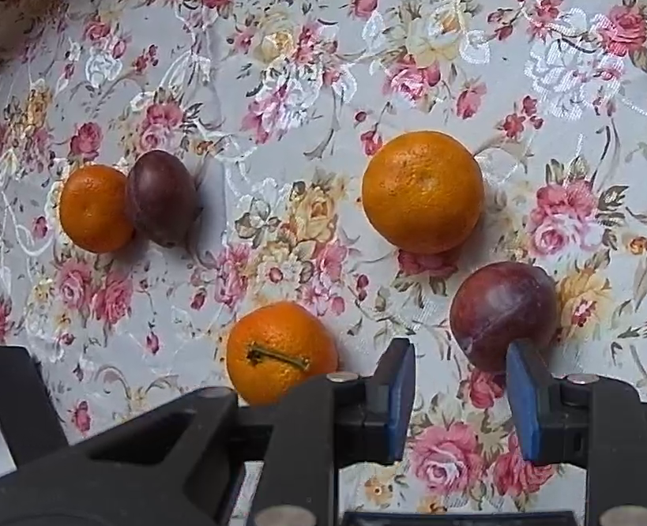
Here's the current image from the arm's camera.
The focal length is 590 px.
I'd like to know the distance between the stemmed tangerine at x=280, y=352 and the dark plum at x=503, y=313. Report lengths in inches. Number only.
3.0
Is the rounder tangerine at x=422, y=192 less than 10 in from the camera? (yes/no)
yes
Please report the distance between the lens and the stemmed tangerine at x=280, y=352. Report lengths in inches. Number only.
7.9
How distant is the point at x=554, y=363 from the rounder tangerine at x=422, y=192, in inches? Number only.
3.0
Need depth of the dark plum at x=503, y=313 from the camera. Report lengths in inches. Number only.
6.8
